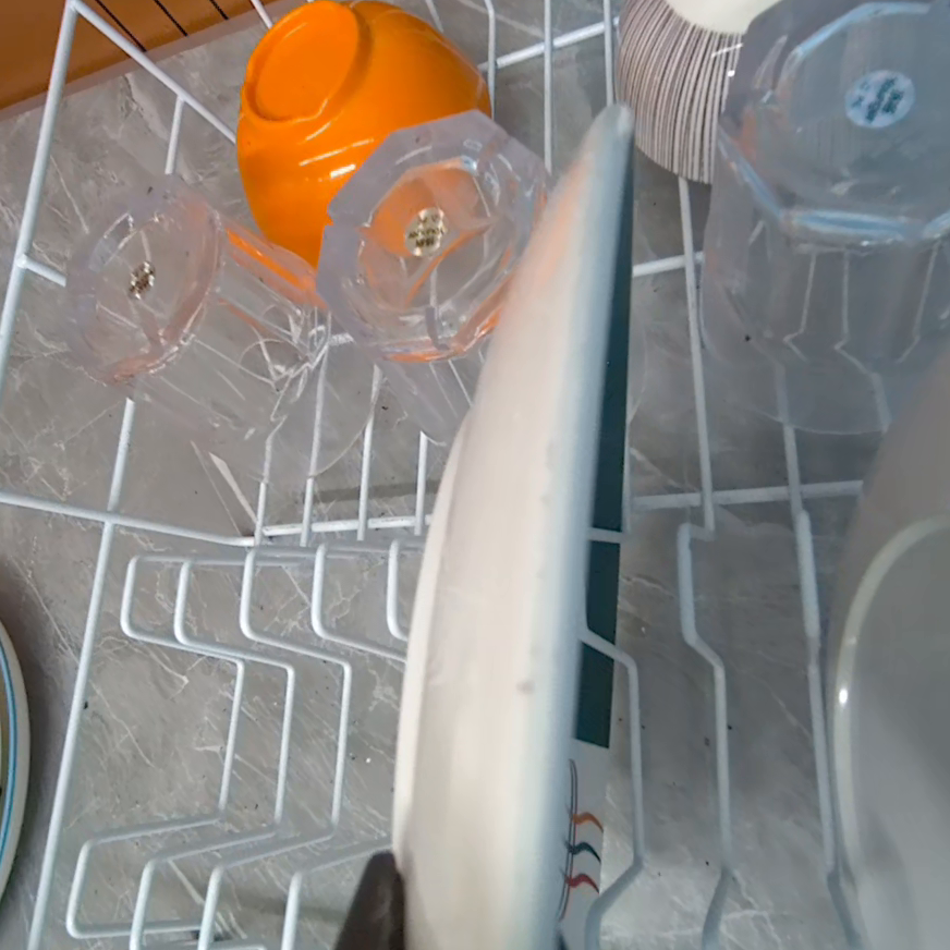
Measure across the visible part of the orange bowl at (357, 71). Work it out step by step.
Real span ≈ 9.1 cm
Opposite edges: (244, 188), (430, 26)
Span in pixels = sqrt((430 - 244)^2 + (188 - 26)^2) = 247 px
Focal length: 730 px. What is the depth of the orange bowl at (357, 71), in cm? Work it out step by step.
Depth = focal length * real span / span in pixels = 730 * 9.1 / 247 = 26.9 cm
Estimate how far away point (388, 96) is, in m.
0.268
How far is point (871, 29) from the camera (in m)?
0.158
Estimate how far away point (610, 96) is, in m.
0.315
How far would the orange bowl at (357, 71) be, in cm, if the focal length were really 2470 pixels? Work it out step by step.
Depth = focal length * real span / span in pixels = 2470 * 9.1 / 247 = 91.0 cm
